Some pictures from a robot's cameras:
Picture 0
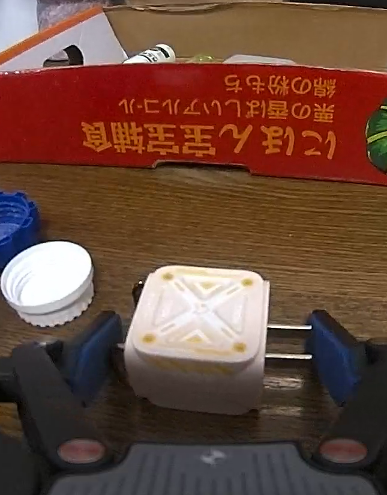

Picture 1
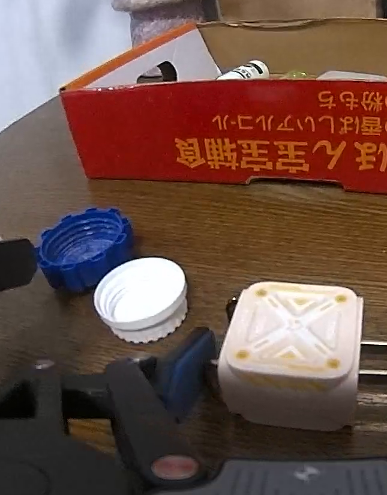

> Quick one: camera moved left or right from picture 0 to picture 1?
Left.
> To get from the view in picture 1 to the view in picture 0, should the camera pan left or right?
Right.
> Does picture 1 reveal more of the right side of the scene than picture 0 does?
No.
